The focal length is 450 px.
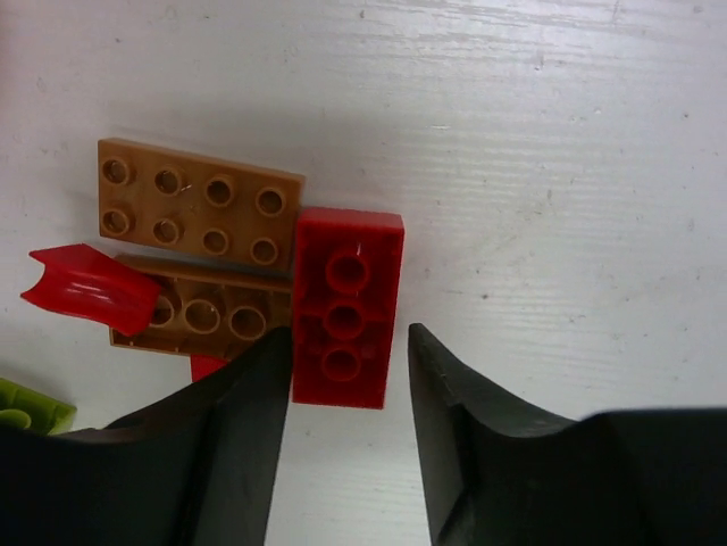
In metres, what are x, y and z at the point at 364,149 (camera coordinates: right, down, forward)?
(-0.001, -0.041, 0.144)

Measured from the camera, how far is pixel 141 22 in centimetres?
13.1

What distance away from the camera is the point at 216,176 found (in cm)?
13.6

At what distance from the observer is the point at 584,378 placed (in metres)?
0.173

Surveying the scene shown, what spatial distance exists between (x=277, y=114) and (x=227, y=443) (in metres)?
0.100

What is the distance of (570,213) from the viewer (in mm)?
150

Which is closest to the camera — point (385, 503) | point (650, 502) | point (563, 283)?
point (650, 502)

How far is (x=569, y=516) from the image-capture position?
4.1cm

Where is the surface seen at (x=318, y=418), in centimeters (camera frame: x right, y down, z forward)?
(-1.9, 5.8, 18.3)

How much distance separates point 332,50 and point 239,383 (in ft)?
0.327

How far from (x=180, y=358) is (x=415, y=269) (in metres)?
0.097

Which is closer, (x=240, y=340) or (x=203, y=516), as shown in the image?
(x=203, y=516)

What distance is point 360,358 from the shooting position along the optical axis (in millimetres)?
146

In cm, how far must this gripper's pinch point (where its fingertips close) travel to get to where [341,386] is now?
1.8

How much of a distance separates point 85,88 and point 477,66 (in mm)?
121

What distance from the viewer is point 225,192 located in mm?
141

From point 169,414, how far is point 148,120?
104mm

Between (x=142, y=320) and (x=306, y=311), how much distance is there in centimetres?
5.7

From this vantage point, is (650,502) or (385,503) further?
(385,503)

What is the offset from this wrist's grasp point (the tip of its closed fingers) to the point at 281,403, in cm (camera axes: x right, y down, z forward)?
(-1.9, 1.7, -2.0)

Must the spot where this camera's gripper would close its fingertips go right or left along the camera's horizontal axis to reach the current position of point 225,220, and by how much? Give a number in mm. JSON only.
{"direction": "left", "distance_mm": 39}

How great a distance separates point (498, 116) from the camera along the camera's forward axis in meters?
0.139

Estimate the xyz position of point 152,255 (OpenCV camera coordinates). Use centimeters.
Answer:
(-7.5, -0.7, 15.8)

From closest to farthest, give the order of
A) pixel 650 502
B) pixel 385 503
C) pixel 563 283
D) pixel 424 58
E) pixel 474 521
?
1. pixel 650 502
2. pixel 474 521
3. pixel 424 58
4. pixel 563 283
5. pixel 385 503

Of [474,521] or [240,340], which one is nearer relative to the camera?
[474,521]

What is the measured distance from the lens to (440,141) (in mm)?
142

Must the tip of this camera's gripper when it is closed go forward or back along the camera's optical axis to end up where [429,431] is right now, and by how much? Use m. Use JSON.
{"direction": "back", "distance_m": 0.045}
